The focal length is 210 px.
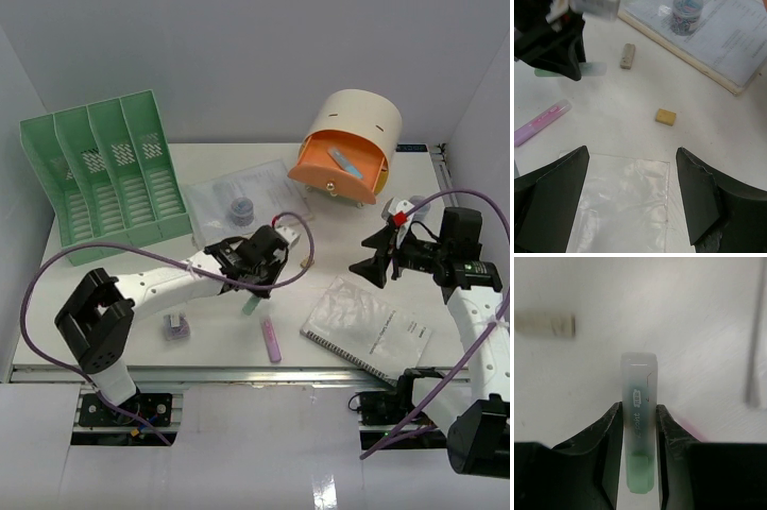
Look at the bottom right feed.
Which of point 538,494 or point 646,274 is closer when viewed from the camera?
point 538,494

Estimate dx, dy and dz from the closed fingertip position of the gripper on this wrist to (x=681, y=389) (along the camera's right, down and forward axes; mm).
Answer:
(43, -12, 66)

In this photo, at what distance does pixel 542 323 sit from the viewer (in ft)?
0.63

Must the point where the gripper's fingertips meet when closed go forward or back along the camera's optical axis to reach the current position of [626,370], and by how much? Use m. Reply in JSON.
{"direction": "back", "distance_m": 0.022}

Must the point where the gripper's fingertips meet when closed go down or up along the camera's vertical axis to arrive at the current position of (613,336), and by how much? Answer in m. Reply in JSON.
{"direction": "up", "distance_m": 0.064}

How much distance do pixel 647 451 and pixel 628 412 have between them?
0.03 meters

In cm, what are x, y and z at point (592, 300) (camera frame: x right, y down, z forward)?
(-4.5, -7.7, 19.4)

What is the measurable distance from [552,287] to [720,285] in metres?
0.15

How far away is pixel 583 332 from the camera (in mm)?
202

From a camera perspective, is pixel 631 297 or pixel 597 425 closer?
pixel 597 425

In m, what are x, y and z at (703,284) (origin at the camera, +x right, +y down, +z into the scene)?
(0.058, -0.090, 0.187)

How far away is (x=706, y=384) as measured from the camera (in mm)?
213

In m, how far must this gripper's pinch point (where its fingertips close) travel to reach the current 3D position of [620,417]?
0.03

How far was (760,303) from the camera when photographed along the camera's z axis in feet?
0.62

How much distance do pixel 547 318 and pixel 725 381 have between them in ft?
0.60

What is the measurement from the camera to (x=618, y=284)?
190 millimetres

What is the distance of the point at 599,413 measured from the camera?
8.89 inches

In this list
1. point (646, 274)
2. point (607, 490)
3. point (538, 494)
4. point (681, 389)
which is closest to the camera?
point (538, 494)

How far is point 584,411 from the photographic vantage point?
22.6cm

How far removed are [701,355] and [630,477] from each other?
13.0 centimetres

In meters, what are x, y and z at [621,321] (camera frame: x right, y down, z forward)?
(-0.018, -0.059, 0.199)

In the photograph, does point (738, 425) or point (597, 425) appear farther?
point (738, 425)

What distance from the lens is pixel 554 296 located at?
0.19 metres

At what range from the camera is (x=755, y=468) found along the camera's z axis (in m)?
0.03

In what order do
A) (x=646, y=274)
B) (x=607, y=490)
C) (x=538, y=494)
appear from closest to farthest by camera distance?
(x=538, y=494), (x=607, y=490), (x=646, y=274)

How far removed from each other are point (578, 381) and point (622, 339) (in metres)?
0.06

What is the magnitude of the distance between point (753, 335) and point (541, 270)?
20.8 cm
